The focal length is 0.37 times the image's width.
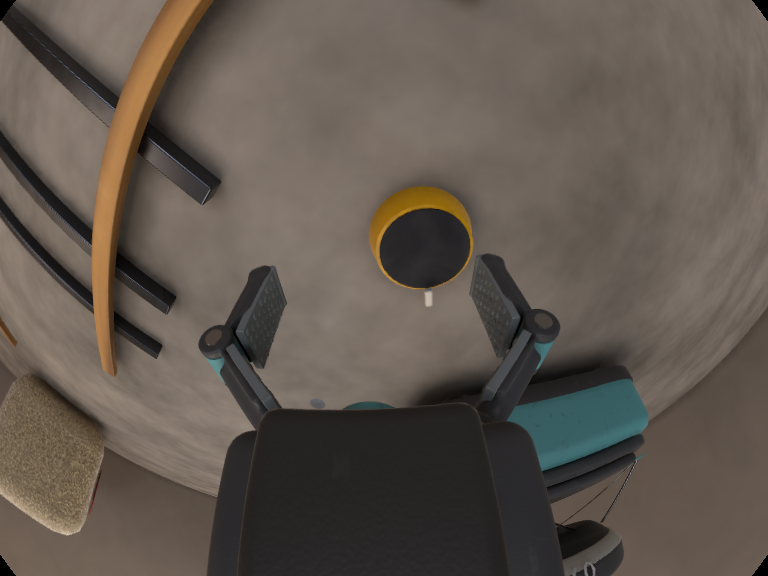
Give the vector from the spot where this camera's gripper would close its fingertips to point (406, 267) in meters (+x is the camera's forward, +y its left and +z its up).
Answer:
(0.067, -0.020, 0.010)

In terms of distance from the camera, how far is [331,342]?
0.292 metres

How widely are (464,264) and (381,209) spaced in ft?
0.239

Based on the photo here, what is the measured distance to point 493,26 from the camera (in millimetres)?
116

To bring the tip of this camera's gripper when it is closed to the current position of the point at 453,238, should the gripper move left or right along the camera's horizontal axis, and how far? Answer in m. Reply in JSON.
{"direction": "right", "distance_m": 0.052}

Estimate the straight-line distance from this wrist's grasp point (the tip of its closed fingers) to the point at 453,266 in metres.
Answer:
0.088

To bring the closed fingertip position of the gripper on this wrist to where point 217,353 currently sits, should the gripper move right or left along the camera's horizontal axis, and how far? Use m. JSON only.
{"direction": "left", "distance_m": 0.056}

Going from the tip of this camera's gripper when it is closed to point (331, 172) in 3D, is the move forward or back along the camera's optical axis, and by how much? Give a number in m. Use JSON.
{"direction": "forward", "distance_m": 0.046}

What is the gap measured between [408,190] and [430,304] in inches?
3.45

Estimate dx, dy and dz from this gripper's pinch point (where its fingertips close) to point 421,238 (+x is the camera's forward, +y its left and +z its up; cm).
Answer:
(5.2, -2.9, 2.9)

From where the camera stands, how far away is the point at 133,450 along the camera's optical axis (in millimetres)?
859

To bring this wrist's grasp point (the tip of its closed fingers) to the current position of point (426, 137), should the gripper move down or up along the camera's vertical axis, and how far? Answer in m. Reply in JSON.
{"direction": "up", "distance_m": 0.096}

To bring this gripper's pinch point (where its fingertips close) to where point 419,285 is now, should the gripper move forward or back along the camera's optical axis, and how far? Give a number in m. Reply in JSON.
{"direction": "forward", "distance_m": 0.078}

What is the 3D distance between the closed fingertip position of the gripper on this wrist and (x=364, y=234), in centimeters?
8.7

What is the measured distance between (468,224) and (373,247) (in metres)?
0.070

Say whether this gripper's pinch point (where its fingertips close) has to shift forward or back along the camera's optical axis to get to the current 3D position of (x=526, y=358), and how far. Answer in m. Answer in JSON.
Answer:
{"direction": "back", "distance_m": 0.052}

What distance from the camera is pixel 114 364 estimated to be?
0.293 meters

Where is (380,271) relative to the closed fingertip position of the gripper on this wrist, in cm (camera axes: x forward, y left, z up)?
(10.0, -0.1, 0.9)

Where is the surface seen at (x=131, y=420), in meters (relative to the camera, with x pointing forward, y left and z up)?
(0.530, 0.751, -0.394)

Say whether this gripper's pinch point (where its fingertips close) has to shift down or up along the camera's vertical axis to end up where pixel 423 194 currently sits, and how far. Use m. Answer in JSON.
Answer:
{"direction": "up", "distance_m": 0.059}
